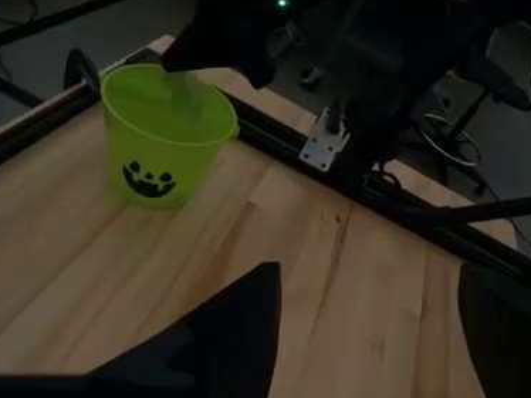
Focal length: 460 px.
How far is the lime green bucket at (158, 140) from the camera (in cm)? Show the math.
Actual span ≈ 13.6 cm
Edges: (107, 136), (236, 136)
Span in pixels = 236 - 107 = 129 px
Distance = focal length · actual span / span in pixels = 460 · 13.6 / 129 = 48.5 cm
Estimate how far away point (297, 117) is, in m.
0.841
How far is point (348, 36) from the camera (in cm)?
305.4
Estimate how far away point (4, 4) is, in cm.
211.1
